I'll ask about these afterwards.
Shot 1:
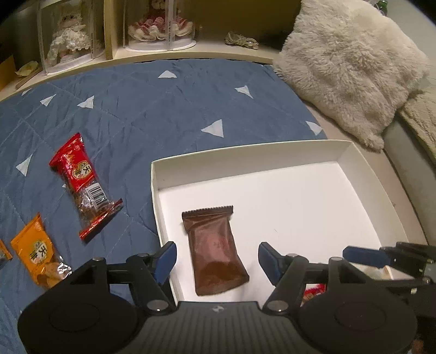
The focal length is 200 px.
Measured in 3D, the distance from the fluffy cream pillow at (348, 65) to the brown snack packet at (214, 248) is 0.45 meters.
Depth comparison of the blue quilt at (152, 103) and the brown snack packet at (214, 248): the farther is the blue quilt.
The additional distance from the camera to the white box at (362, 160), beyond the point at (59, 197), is 0.07 meters.
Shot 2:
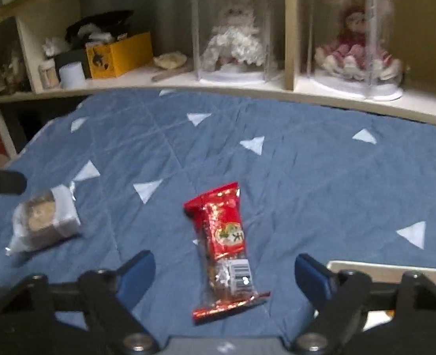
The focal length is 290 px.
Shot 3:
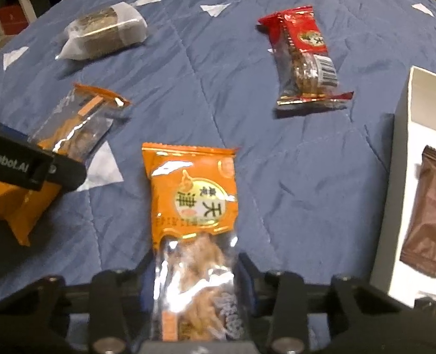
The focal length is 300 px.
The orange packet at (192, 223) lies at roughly 0.14 meters from the camera.
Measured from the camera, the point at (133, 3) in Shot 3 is 0.34 meters away.
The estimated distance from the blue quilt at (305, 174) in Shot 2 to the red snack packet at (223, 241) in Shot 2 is 0.14 meters.
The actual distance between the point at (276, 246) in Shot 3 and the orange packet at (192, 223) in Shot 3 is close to 0.07 meters.
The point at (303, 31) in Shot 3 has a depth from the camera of 0.25 meters.
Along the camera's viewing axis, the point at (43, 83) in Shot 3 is 0.27 meters out.
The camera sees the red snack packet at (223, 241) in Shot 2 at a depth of 0.25 meters.
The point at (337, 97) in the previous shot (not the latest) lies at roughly 0.47 meters from the camera.
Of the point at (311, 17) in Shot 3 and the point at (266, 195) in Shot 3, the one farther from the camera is the point at (311, 17) in Shot 3.
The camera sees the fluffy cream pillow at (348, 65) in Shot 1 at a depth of 0.30 meters.
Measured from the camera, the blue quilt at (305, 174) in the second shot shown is 0.34 meters away.
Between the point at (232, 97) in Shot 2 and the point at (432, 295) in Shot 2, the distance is 0.46 meters.
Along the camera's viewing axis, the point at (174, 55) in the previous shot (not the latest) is 0.65 meters out.
